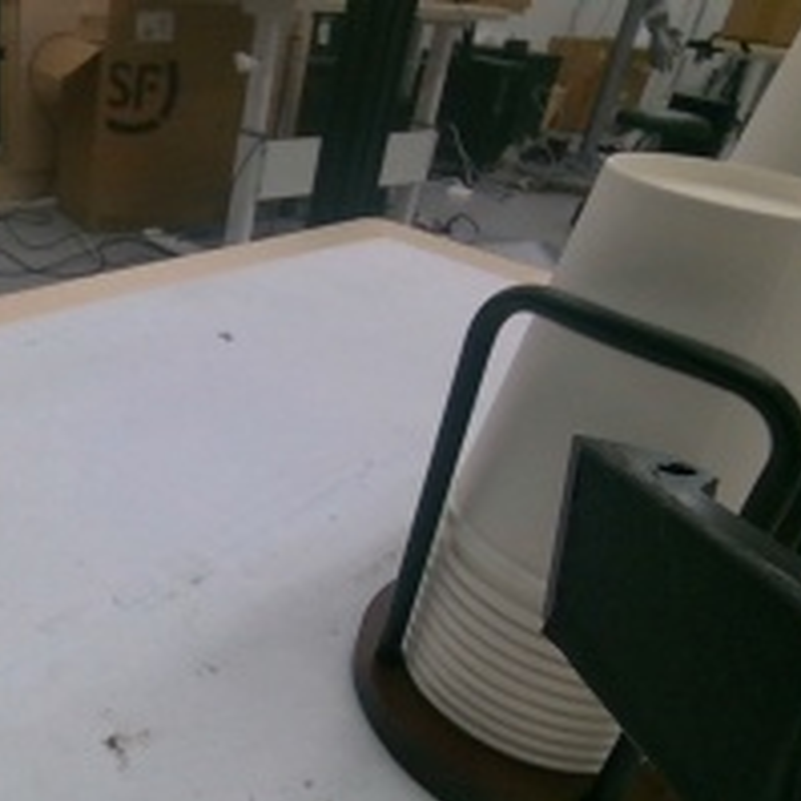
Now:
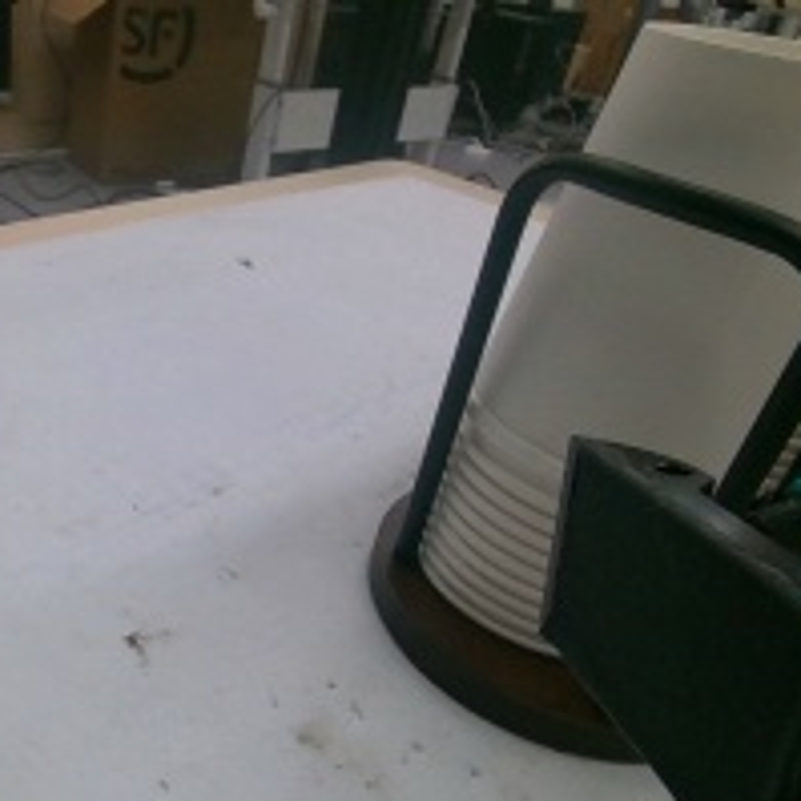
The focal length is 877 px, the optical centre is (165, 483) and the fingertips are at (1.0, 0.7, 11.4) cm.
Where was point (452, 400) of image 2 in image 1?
[431, 500]
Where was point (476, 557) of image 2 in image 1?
[462, 668]
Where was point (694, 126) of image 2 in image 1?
[656, 266]
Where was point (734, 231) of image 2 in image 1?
[692, 369]
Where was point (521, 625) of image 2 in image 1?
[508, 736]
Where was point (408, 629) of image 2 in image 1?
[392, 727]
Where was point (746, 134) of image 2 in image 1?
[706, 277]
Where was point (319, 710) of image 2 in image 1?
out of view
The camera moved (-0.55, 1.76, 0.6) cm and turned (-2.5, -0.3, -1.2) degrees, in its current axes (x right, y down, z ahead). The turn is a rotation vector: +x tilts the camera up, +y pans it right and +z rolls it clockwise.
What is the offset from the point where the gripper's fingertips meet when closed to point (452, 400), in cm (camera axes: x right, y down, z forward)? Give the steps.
Same point in image 1: (431, 500)
Lens distortion: small
Without the rotation = (431, 500) rotated by (2.5, 0.3, 1.2) degrees = (436, 467)
Shift in y = 467 - 400 = 67 px
Pixels from centre = 467 - 483 = -16 px
Depth = (focal length · move down - pixels from centre · move ahead) / shift = (877 · 1.76 - (-16) · 0.6) / 67 = (1543.52 - (-9.6)) / 67 = 1553.12 / 67 = 23.2 cm
Right of the camera = (x - centre x) · depth / focal length = (452 - 165) · 23.2 / 877 = 7.6 cm
Down from the camera = (y - centre y) · depth / focal length = (400 - 483) · 23.2 / 877 = -2.2 cm
Offset = (right, down, depth) - fingertips = (7.6, -2.2, 23.2) - (1.0, 0.7, 11.4) = (6.6, -2.9, 11.8) cm
Is that point where the fingertips would close? no
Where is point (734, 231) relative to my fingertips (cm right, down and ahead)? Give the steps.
Same point in image 1: (692, 369)
Lens distortion: small
Without the rotation = (692, 369) rotated by (2.5, 0.3, 1.2) degrees = (704, 341)
Shift in y = 341 - 231 = 110 px
Pixels from centre = 341 - 483 = -142 px
Depth = (focal length · move down - pixels from centre · move ahead) / shift = (877 · 1.76 - (-142) · 0.6) / 110 = (1543.52 - (-85.2)) / 110 = 1628.72 / 110 = 14.8 cm
Right of the camera = (x - centre x) · depth / focal length = (734 - 165) · 14.8 / 877 = 9.6 cm
Down from the camera = (y - centre y) · depth / focal length = (231 - 483) · 14.8 / 877 = -4.3 cm
Offset = (right, down, depth) - fingertips = (9.6, -4.3, 14.8) - (1.0, 0.7, 11.4) = (8.6, -5.0, 3.4) cm
Is that point where the fingertips would close? no
